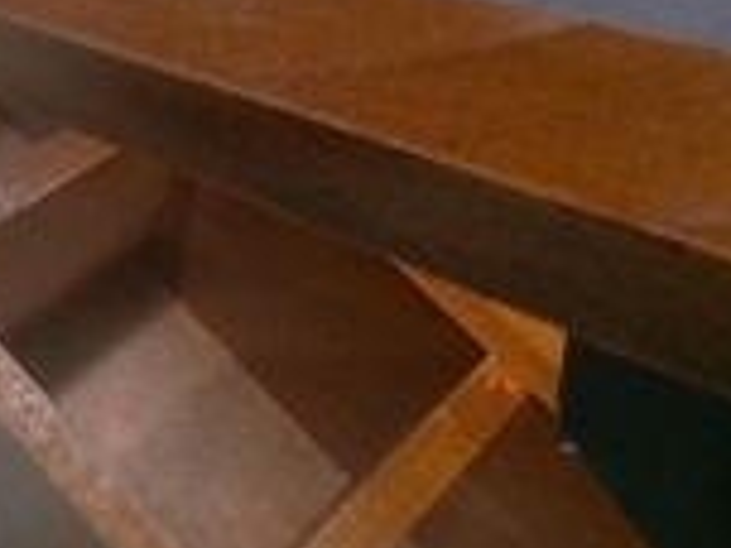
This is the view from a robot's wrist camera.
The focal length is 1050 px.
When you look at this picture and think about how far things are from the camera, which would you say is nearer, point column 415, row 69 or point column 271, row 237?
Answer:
point column 415, row 69
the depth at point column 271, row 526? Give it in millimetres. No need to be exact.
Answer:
183 mm
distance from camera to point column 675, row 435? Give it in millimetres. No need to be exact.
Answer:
83 mm
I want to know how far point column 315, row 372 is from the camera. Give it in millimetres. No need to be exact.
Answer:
198 mm
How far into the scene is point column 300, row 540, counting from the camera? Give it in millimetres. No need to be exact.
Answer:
182 mm
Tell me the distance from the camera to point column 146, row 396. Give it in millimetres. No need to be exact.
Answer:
187 mm
